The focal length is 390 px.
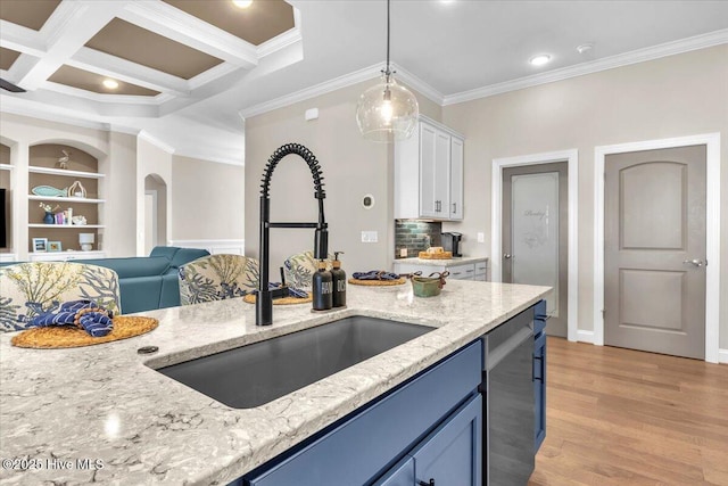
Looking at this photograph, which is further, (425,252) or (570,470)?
(425,252)

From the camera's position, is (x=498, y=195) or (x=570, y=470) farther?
(x=498, y=195)

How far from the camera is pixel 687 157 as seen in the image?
12.0 ft

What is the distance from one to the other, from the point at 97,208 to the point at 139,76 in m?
3.12

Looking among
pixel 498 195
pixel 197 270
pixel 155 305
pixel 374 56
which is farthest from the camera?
pixel 498 195

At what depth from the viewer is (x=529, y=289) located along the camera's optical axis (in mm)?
1917

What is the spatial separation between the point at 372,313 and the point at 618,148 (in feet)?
12.6

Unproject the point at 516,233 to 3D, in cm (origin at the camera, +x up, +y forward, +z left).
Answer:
(11, 465, -183)

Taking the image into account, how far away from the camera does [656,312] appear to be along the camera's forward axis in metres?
3.81

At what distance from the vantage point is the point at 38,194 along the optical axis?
227 inches

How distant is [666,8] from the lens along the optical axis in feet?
10.2

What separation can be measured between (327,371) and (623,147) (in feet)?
13.3

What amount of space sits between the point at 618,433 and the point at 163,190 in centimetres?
829

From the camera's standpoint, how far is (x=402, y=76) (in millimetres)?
4242

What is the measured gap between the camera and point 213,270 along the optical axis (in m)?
1.94

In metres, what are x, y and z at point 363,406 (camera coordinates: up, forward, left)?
(-0.31, 0.74, 0.00)

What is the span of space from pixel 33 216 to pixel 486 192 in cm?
661

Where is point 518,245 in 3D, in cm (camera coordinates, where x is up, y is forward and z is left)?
(-3, 464, -184)

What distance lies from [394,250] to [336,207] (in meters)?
0.89

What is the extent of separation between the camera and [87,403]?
641 mm

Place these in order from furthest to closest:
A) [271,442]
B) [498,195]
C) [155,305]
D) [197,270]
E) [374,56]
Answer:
[498,195] → [374,56] → [155,305] → [197,270] → [271,442]

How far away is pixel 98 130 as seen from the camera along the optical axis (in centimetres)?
624

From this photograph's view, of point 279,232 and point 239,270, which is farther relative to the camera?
point 279,232
